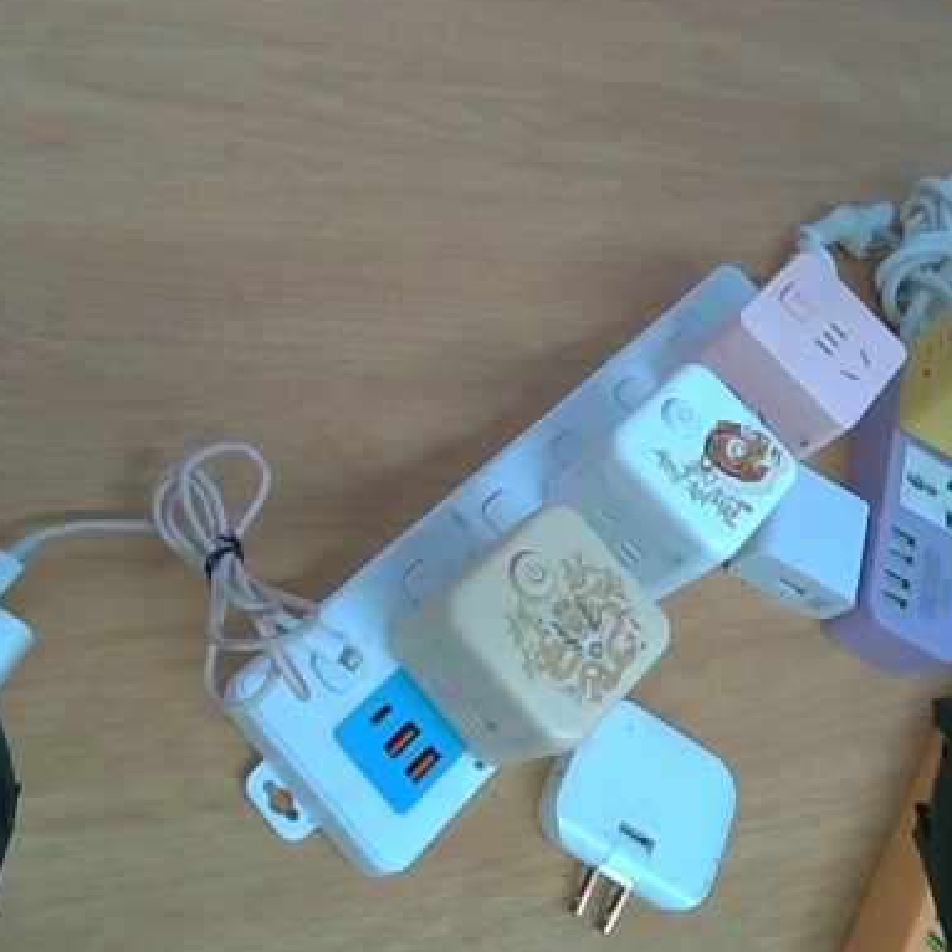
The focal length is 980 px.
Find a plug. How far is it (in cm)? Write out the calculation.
Location: (642, 804)
Edge pixels: (577, 914), (690, 738)
Apparent size = sqrt((690 - 577)^2 + (914 - 738)^2) = 209 px
Real size ≈ 7.3 cm
Depth = focal length * real size / apparent size = 980 * 7.3 / 209 = 34.2 cm
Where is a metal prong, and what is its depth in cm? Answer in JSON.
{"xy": [620, 891], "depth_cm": 33.7}
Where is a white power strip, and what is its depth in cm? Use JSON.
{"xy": [304, 786], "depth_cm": 29.8}
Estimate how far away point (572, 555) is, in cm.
28.9
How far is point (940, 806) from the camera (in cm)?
9.1
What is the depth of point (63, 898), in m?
0.282
